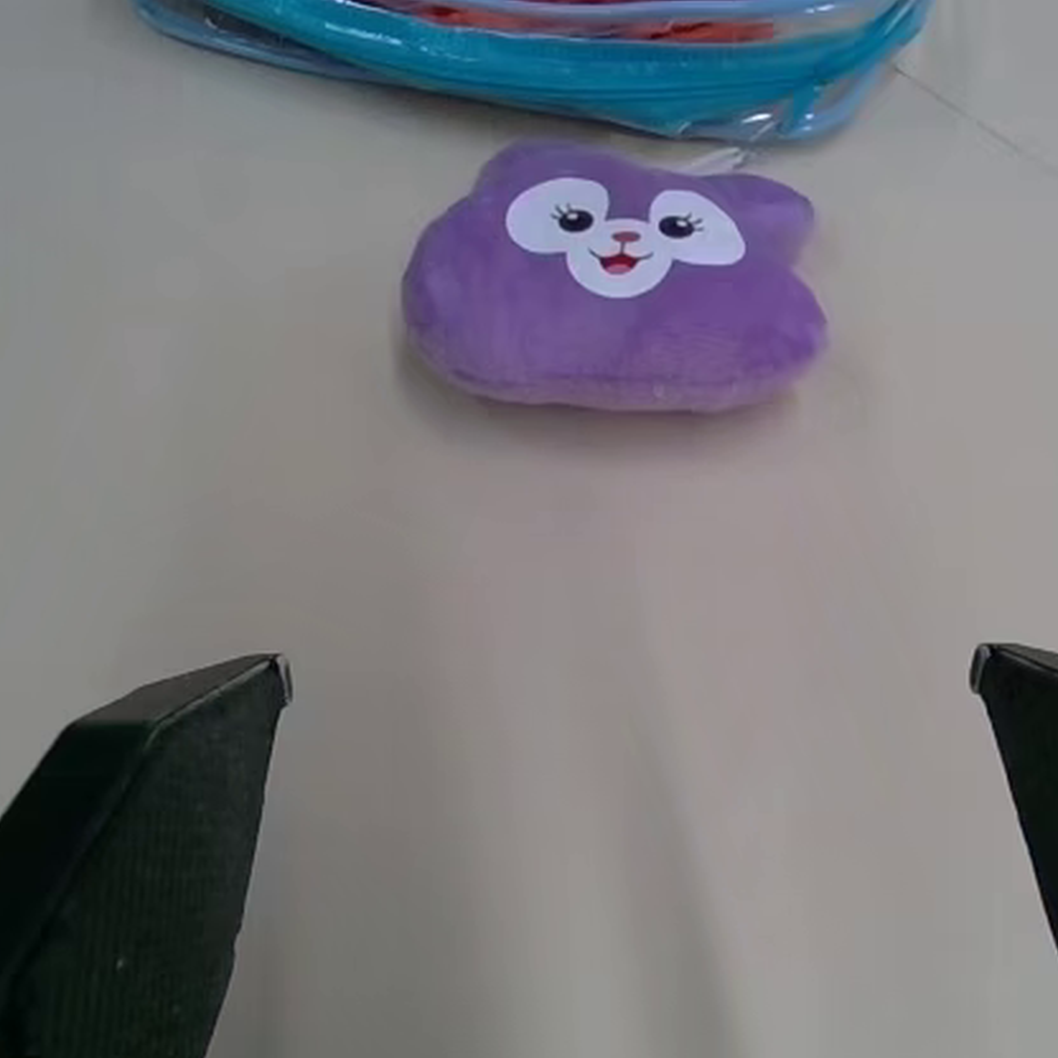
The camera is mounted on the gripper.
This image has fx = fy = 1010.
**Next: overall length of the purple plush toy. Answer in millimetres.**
97 millimeters

